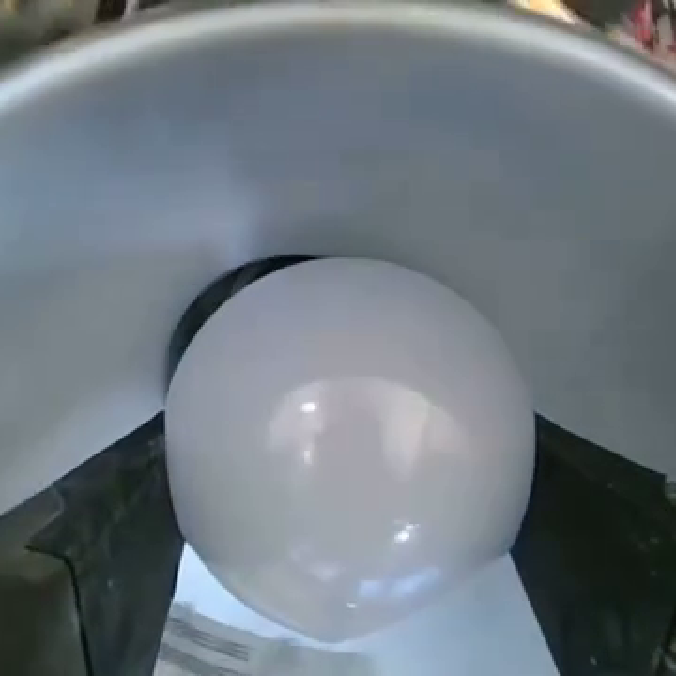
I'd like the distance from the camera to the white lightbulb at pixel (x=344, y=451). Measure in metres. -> ~0.075 metres
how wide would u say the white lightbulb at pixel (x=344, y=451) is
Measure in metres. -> ~0.051 metres
